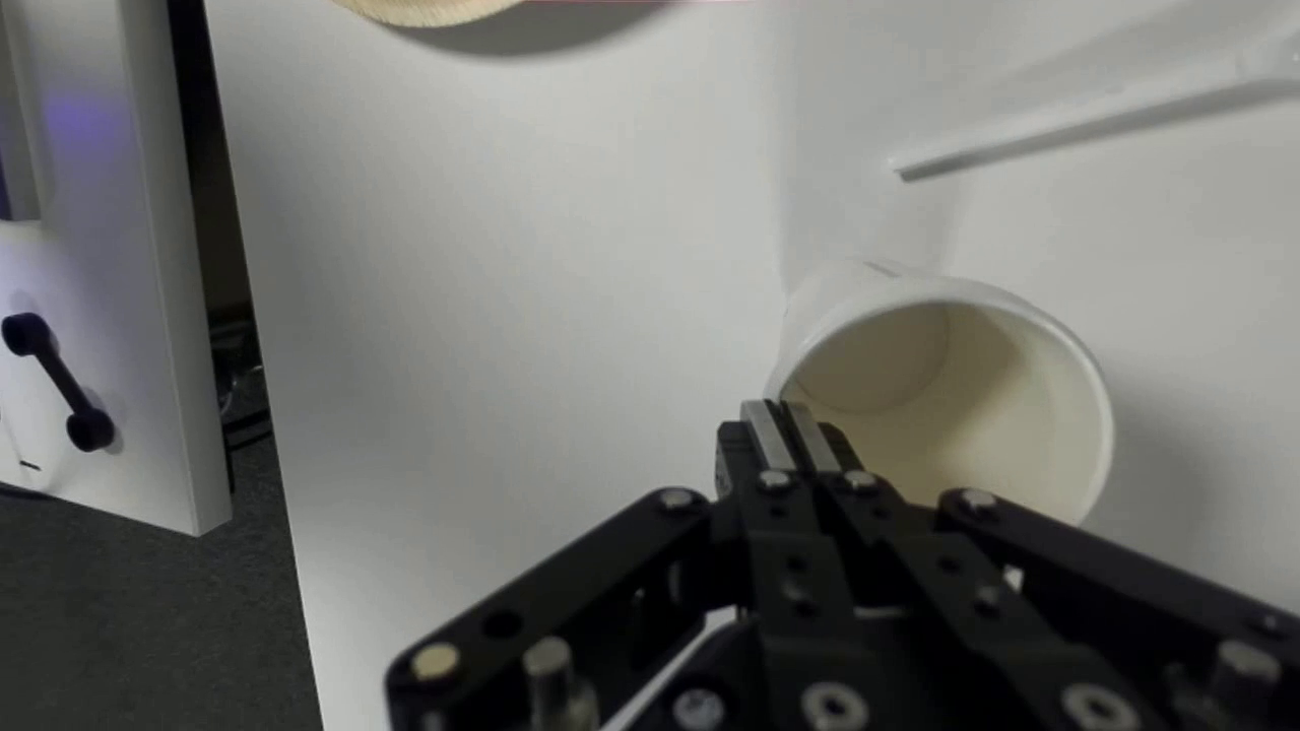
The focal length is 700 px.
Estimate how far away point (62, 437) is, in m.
0.41
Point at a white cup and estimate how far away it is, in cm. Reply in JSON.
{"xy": [1013, 382], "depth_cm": 20.2}
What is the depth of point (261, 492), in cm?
146.0
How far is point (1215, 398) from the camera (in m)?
0.23
